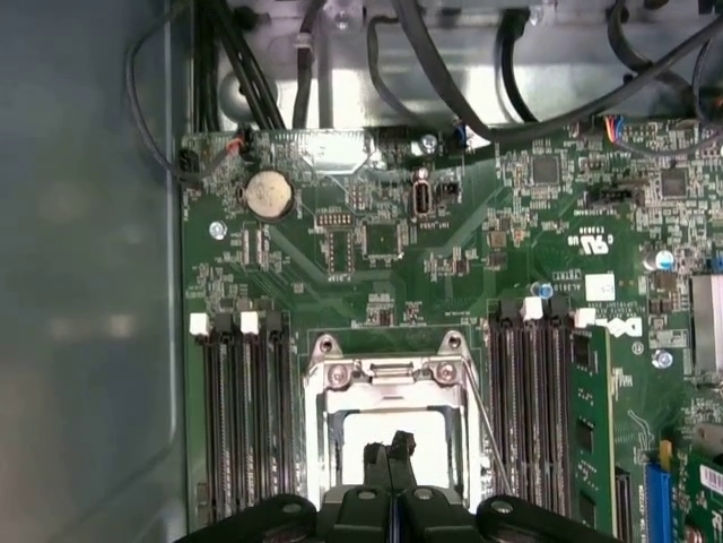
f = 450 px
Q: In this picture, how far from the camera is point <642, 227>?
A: The estimated depth of point <642, 227> from the camera is 0.200 m.
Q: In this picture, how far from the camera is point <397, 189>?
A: The estimated depth of point <397, 189> from the camera is 0.200 m.
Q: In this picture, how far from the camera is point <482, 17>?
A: The estimated depth of point <482, 17> from the camera is 0.213 m.
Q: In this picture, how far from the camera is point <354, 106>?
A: The estimated depth of point <354, 106> from the camera is 0.215 m.
